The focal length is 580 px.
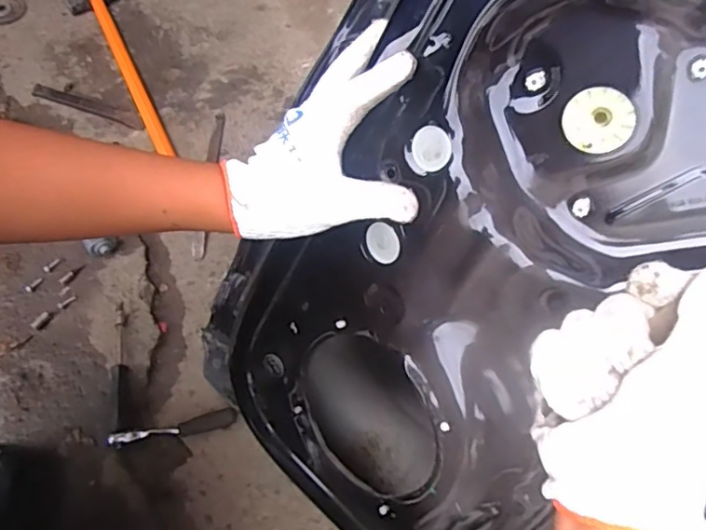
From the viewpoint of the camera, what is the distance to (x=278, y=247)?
511mm

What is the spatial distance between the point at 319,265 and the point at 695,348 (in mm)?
268

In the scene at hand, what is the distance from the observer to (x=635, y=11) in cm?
33.6

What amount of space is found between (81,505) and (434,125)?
575 millimetres

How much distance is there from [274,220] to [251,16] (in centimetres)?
74.1

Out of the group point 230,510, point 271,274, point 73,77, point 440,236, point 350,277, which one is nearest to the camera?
point 440,236

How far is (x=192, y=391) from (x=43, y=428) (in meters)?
0.180

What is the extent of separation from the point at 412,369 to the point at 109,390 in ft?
1.479

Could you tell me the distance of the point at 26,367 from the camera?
0.741 m

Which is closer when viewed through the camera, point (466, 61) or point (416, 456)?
point (466, 61)

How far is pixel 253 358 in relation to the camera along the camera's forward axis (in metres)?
0.546

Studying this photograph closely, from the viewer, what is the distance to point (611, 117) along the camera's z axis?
37.3 cm

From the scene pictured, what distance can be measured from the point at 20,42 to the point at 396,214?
94.9 centimetres

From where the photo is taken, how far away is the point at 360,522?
1.785 ft

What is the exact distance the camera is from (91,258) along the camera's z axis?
0.812 meters

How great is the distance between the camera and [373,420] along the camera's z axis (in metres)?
0.635

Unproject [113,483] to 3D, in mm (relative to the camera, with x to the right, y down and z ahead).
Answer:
(-275, 248, 679)

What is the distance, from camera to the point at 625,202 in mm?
389

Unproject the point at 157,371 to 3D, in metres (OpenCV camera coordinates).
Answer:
(-0.251, 0.134, 0.750)

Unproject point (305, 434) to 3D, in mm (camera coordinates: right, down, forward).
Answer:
(-45, 154, 552)

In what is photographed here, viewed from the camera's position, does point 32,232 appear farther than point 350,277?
No

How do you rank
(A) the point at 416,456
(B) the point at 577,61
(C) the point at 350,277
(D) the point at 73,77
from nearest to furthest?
(B) the point at 577,61
(C) the point at 350,277
(A) the point at 416,456
(D) the point at 73,77
